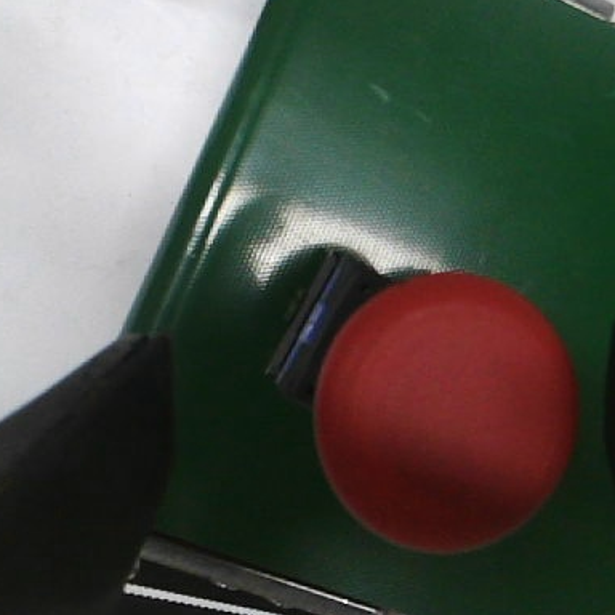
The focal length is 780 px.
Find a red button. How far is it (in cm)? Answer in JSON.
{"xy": [447, 409], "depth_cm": 11.7}
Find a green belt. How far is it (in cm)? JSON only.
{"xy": [518, 125], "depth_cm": 19.2}
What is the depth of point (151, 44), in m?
0.244
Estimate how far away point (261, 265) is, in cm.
17.9
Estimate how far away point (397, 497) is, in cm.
11.5
